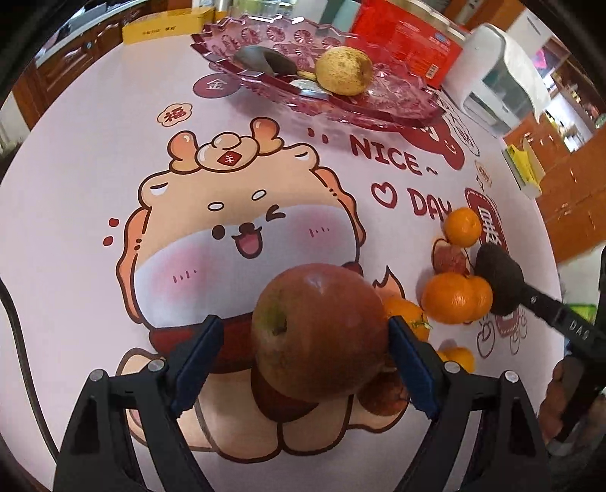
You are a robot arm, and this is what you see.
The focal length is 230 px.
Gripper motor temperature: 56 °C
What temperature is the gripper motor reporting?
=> The gripper motor is reporting 56 °C.
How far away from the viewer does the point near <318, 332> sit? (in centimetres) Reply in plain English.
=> Maybe 9.0 centimetres.
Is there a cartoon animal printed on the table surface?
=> Yes, a winking one.
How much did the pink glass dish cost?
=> I can't tell its price from a photo.
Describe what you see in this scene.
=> A gripper is reaching over a pale pink table covering with a cheerful cartoon animal and red lettering on it. A large reddish round fruit is between the jaws, with several orange fruits and some darker items to its right. A pink glass dish holding a yellowish round item and some other things sits at the back, near a red box and a white appliance.
